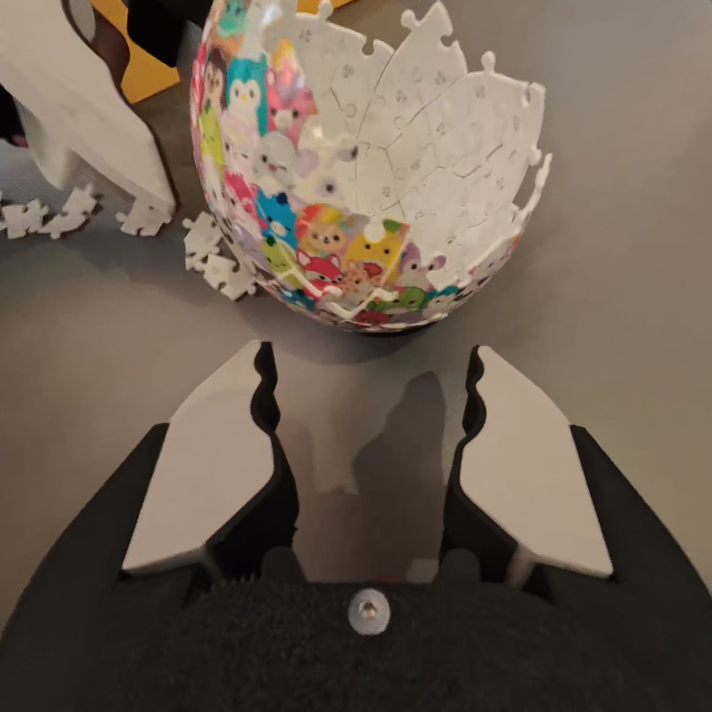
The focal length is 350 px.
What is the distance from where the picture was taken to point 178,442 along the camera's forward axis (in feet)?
0.27

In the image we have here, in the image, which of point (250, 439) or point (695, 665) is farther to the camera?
point (250, 439)

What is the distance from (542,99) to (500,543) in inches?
5.59

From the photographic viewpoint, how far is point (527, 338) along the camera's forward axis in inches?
7.10

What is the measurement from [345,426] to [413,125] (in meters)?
0.14

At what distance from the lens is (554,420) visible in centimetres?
8.6

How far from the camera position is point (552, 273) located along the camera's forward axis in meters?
0.19

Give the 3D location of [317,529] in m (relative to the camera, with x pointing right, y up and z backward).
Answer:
(-0.019, -0.086, -0.168)

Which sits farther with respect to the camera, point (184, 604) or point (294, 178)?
point (294, 178)

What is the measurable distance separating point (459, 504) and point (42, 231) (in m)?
0.33

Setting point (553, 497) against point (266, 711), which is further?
point (553, 497)

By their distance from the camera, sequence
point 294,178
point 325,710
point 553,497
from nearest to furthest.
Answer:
1. point 325,710
2. point 553,497
3. point 294,178

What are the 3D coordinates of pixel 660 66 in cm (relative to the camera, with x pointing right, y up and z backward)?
(19.2, 18.2, -21.8)

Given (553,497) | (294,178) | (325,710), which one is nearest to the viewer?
(325,710)

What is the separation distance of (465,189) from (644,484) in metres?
0.15

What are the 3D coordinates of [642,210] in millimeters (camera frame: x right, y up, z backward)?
(162, 82, -191)

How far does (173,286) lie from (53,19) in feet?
0.43

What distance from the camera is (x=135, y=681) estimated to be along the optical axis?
4.2 centimetres

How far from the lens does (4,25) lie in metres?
0.11

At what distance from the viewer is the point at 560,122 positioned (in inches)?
8.59

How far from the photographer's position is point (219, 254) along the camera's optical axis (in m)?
0.23

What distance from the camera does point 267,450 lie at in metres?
0.08

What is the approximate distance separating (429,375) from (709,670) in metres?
0.14
